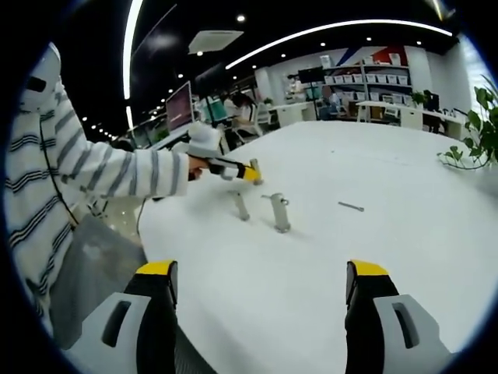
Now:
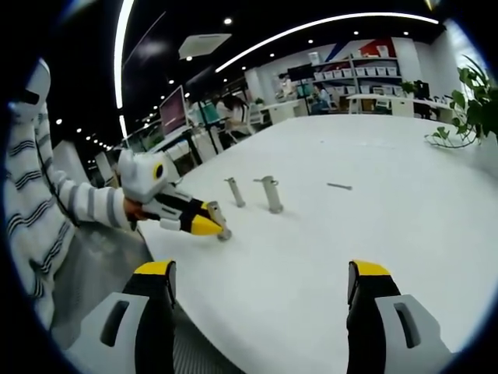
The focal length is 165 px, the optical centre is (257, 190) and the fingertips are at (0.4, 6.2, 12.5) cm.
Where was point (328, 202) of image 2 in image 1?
[337, 222]
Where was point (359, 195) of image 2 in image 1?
[369, 216]
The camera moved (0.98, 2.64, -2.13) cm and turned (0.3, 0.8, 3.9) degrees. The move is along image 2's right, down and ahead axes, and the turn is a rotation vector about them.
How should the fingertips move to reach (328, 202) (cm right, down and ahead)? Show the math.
Match in image 1: (337, 222)
Lens distortion: too large to triangulate
Estimated depth: about 26.6 cm
Right of the camera: about 12.2 cm
Down from the camera: about 2.1 cm
Offset = (right, down, depth) - fingertips = (12.2, 2.1, 26.6) - (0.4, 6.2, 12.5) = (11.8, -4.1, 14.1) cm
If I closed now, would that point be between the fingertips? no
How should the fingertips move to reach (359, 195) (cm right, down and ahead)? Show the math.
Match in image 1: (369, 216)
Lens distortion: too large to triangulate
Estimated depth: about 25.2 cm
Right of the camera: about 18.0 cm
Down from the camera: about 1.0 cm
Offset = (right, down, depth) - fingertips = (18.0, 1.0, 25.2) - (0.4, 6.2, 12.5) = (17.6, -5.2, 12.7) cm
If I closed now, would that point be between the fingertips? no
